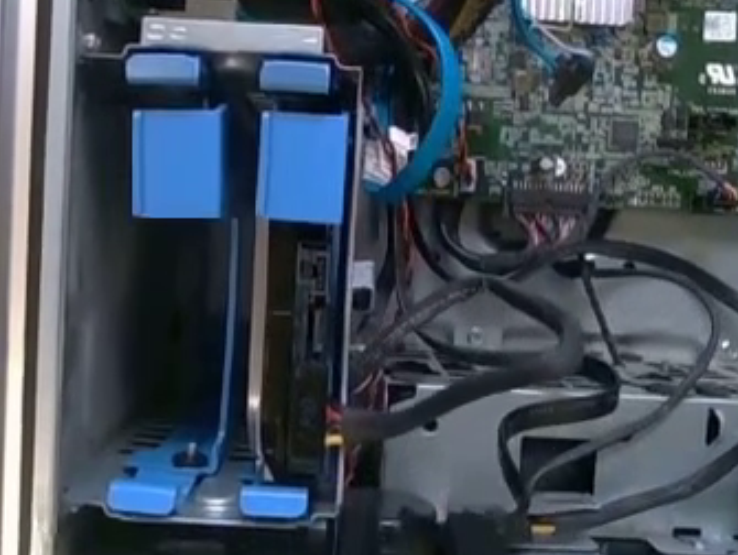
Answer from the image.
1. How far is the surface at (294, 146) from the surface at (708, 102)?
Approximately 0.210 m.
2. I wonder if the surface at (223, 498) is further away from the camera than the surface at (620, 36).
no
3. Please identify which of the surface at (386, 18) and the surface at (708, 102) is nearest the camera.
Looks like the surface at (386, 18).
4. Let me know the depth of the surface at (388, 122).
About 0.301 m.
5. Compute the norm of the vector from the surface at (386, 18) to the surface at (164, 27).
0.083 m
